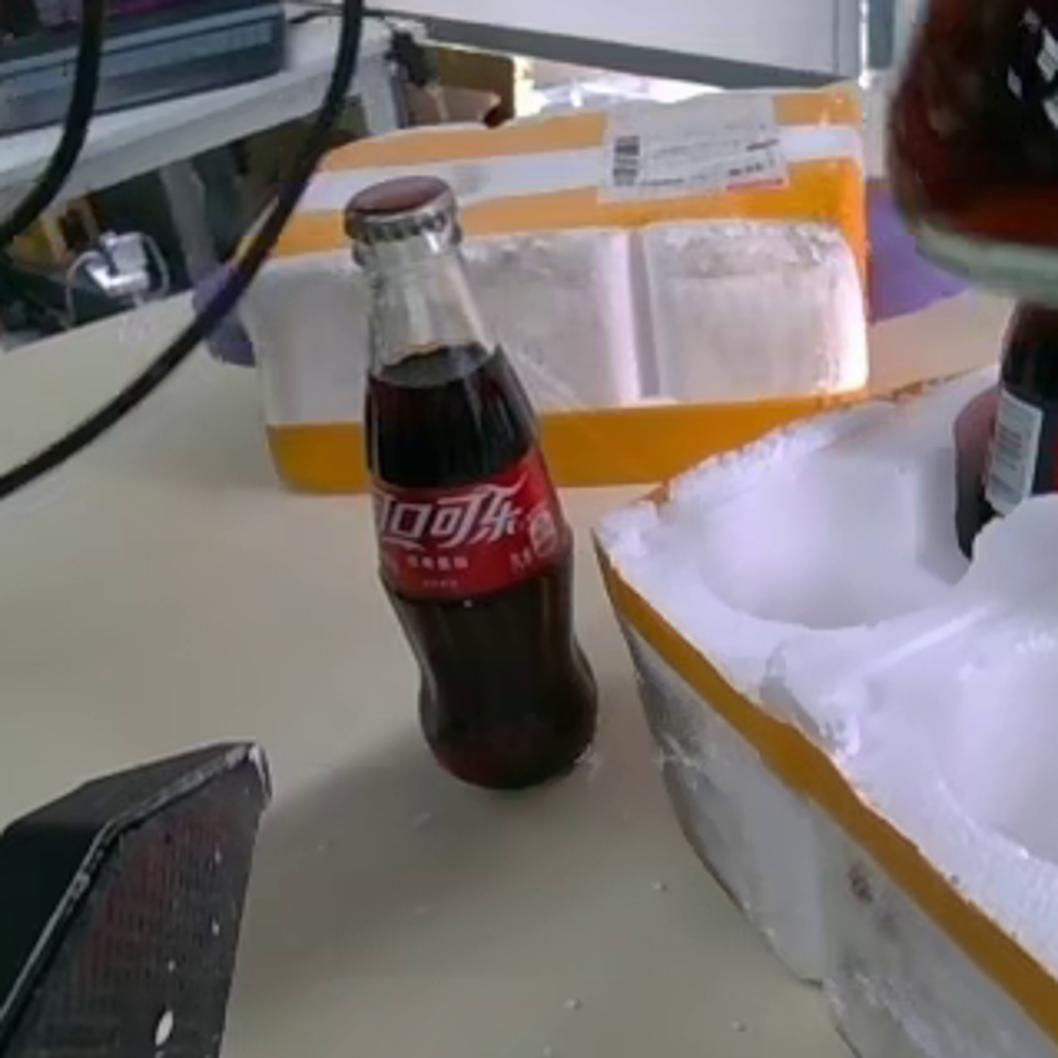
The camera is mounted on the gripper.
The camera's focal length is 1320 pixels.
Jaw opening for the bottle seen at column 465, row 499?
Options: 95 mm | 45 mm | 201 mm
45 mm
